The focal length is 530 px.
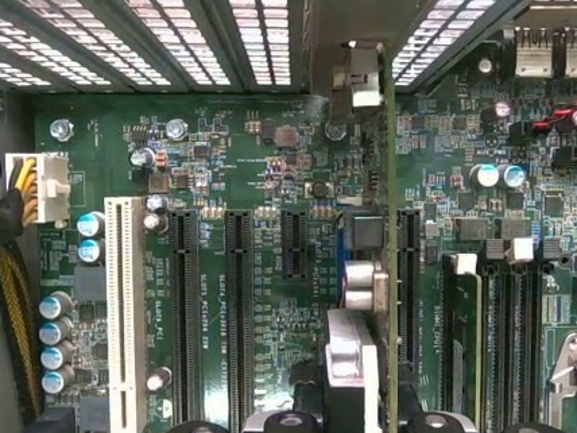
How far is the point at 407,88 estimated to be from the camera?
18.6 cm

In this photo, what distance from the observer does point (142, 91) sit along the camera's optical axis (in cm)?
19.5

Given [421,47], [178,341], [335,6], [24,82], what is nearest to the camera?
[335,6]

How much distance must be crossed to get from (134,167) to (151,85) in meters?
0.030

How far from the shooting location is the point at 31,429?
0.189 metres

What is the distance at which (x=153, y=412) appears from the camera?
0.200 meters

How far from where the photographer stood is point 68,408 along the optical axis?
200 millimetres

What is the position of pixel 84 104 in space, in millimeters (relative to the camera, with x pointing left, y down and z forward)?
(75, -41, 198)

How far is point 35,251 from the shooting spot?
19.8cm

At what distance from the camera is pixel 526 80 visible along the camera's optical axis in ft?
0.613

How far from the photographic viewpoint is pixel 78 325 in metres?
0.200

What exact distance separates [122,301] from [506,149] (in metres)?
0.151

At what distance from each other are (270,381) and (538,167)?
0.426 feet

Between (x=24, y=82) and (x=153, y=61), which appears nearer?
(x=153, y=61)

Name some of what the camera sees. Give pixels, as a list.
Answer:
- gpu [356,355]

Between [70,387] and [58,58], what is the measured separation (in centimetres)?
12.0

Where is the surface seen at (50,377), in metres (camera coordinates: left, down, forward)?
(0.086, 0.058, 0.195)

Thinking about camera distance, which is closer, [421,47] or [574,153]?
[421,47]
